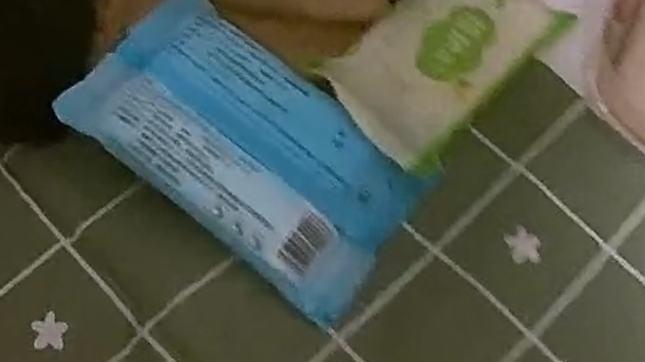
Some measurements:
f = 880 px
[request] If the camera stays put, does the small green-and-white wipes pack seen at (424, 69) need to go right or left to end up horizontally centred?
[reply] left
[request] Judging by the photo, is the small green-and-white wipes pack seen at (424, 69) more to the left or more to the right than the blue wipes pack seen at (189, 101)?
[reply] right
